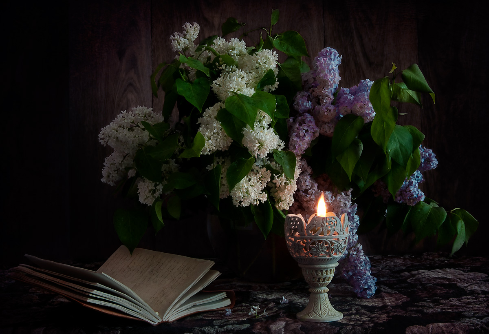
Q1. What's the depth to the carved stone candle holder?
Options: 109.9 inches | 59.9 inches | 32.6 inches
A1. 32.6 inches

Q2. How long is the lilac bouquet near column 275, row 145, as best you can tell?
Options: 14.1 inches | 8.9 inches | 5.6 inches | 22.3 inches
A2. 22.3 inches

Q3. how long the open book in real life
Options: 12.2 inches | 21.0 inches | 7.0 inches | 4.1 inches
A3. 12.2 inches

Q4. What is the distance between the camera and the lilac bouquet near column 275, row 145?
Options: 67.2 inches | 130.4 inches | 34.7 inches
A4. 34.7 inches

